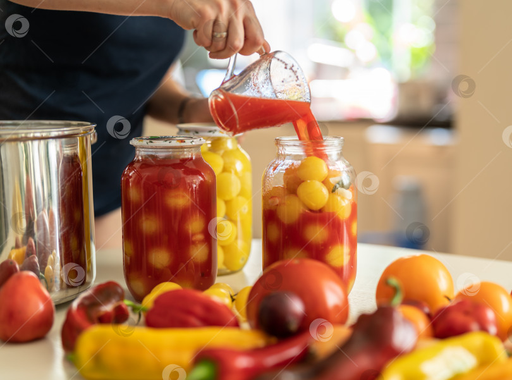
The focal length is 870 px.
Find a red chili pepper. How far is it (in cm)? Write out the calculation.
Location: (188, 310)
Edge pixels: (149, 309), (236, 316)
Apparent size = sqrt((236 - 149)^2 + (316 - 309)^2) = 87 px
True size ≈ 8.8 cm
Depth = focal length * true size / apparent size = 870 * 8.8 / 87 = 88.0 cm
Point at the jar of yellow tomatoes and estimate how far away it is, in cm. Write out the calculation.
Location: (310, 205)
Edge pixels: (295, 136), (348, 289)
Apparent size = sqrt((348 - 295)^2 + (289 - 136)^2) = 162 px
True size ≈ 19.5 cm
Depth = focal length * true size / apparent size = 870 * 19.5 / 162 = 104.7 cm
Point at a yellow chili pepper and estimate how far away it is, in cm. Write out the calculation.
Location: (447, 358)
Edge pixels: (378, 378), (502, 345)
Apparent size = sqrt((502 - 378)^2 + (378 - 345)^2) = 128 px
True size ≈ 11.9 cm
Depth = focal length * true size / apparent size = 870 * 11.9 / 128 = 80.9 cm
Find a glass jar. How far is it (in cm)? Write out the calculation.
Location: (167, 215)
Edge pixels: (167, 280), (169, 136)
Apparent size = sqrt((169 - 167)^2 + (280 - 136)^2) = 144 px
True size ≈ 17.3 cm
Depth = focal length * true size / apparent size = 870 * 17.3 / 144 = 104.5 cm
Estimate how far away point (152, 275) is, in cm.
104.6
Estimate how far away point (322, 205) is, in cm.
103.4
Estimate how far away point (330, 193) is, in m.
1.035
